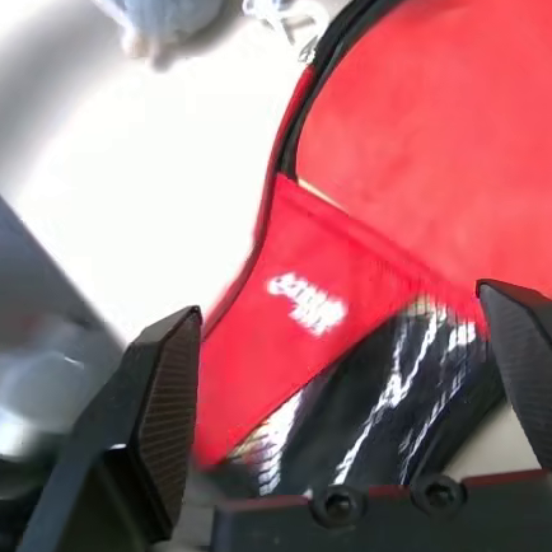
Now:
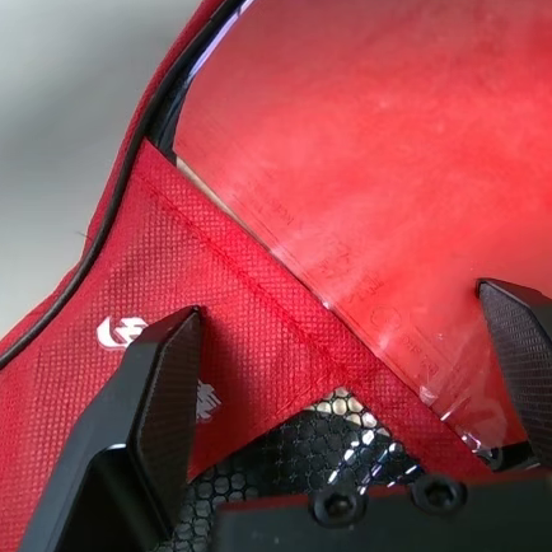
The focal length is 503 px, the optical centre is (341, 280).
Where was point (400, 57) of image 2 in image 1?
[438, 117]
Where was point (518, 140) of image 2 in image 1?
[528, 157]
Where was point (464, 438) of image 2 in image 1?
hidden
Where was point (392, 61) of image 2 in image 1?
[434, 121]
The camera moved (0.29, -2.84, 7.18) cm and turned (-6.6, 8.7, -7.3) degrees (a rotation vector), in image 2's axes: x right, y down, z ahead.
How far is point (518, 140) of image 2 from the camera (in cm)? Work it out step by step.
In image 1: (528, 157)
Lens distortion: small
Corrected for the turn = (528, 157) rotated by (6.6, -8.7, 7.3) degrees = (467, 121)
Shift in x = 467 − 518 = -51 px
Pixels from centre = 467 − 341 = 126 px
Depth = (focal length × move right − pixels from centre × move ahead) / shift = (503 × 0.29 − 126 × 7.18) / (-51) = (145.87 − 904.68) / (-51) = -758.81 / (-51) = 14.9 cm
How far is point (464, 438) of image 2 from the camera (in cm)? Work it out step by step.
In image 1: hidden, so can't triangulate
Depth by eye ≈ 14.8 cm
